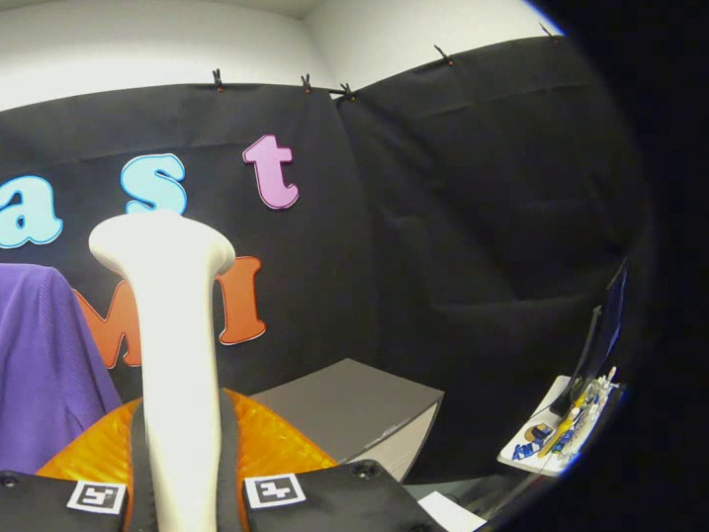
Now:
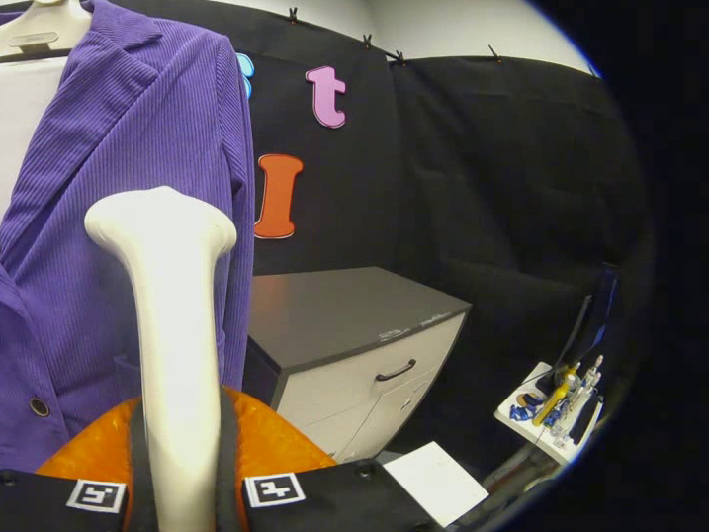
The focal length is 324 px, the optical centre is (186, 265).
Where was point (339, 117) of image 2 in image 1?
[290, 192]
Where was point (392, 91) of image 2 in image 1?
[344, 136]
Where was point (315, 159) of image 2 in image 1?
[273, 249]
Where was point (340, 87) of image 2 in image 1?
[285, 156]
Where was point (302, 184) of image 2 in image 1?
[262, 281]
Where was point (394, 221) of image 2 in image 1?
[376, 283]
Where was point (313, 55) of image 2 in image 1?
[249, 125]
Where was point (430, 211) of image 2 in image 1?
[412, 262]
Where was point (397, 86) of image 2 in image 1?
[349, 128]
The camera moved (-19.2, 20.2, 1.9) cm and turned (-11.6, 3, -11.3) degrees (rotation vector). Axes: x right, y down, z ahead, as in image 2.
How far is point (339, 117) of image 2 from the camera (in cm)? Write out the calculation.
Match in image 1: (290, 192)
Lens distortion: too large to triangulate
Depth by eye ≈ 99.4 cm
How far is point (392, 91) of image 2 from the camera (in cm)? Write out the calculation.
Match in image 1: (344, 136)
Lens distortion: too large to triangulate
Depth by eye ≈ 100.9 cm
